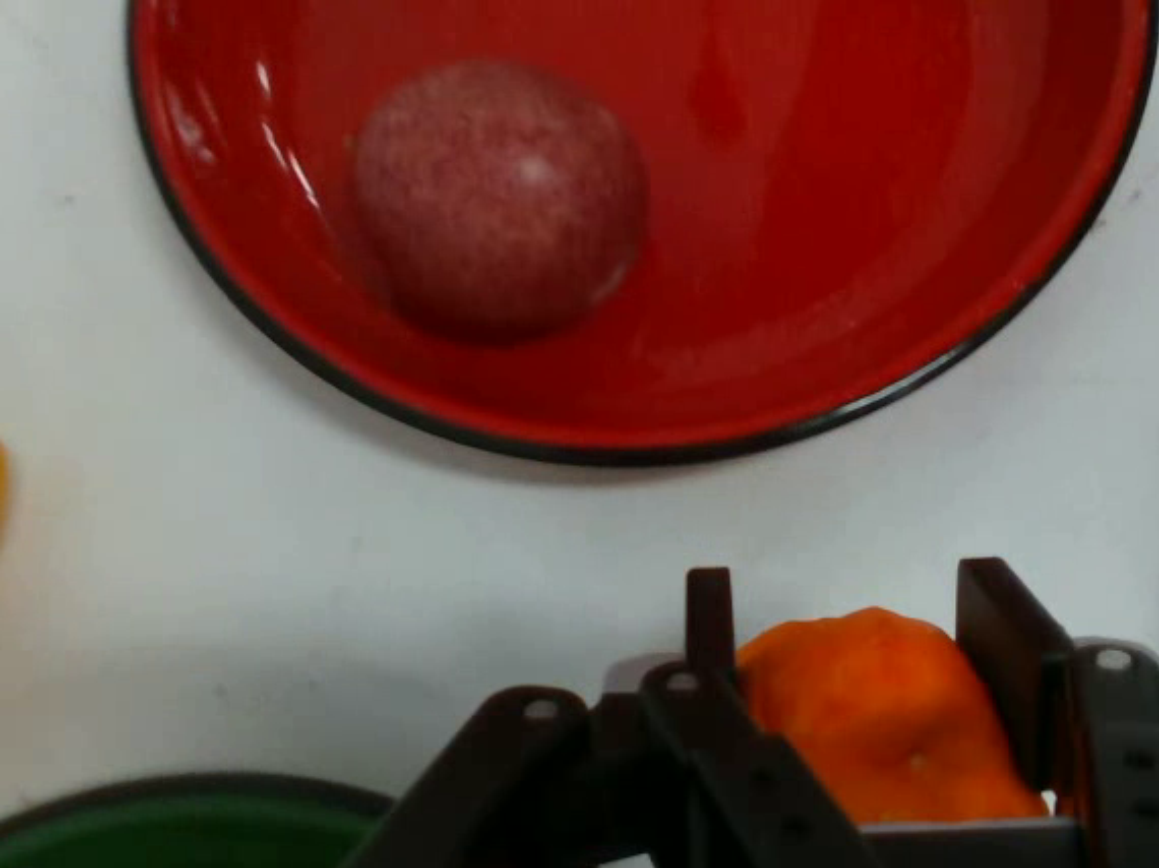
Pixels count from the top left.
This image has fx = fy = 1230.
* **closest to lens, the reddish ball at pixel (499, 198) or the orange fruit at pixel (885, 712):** The orange fruit.
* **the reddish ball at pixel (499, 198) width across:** 6.2 cm.
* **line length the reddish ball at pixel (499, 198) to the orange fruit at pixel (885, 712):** 13.5 cm.
